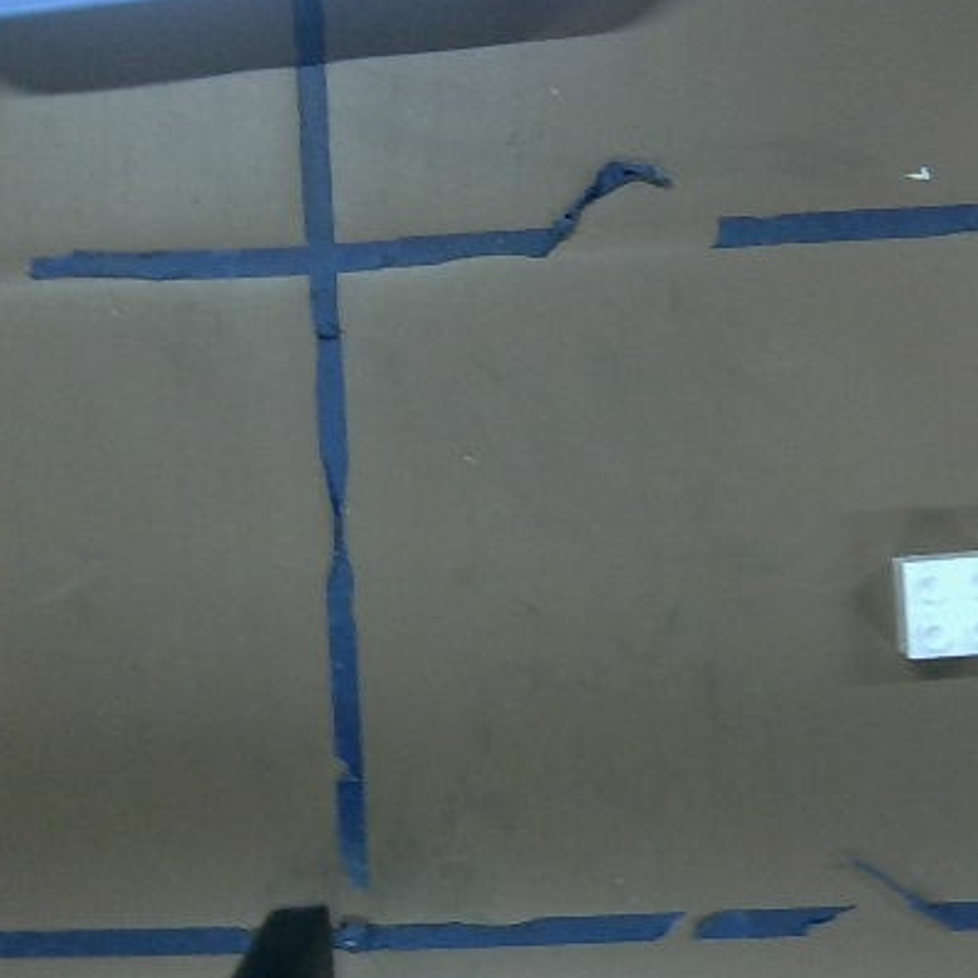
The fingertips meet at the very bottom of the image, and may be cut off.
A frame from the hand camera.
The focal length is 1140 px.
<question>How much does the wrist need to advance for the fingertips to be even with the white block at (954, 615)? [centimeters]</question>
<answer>20.8 cm.</answer>
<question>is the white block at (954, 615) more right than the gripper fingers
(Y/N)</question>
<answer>Y.</answer>
